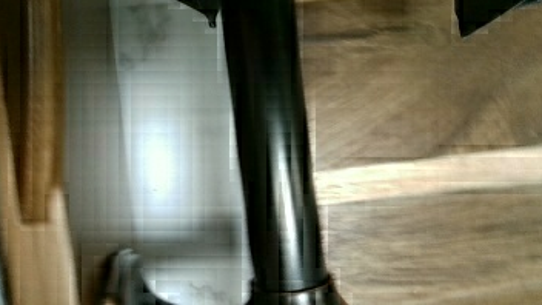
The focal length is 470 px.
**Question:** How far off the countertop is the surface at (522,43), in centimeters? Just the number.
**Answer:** 0.0

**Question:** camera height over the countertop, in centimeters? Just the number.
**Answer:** 19.9

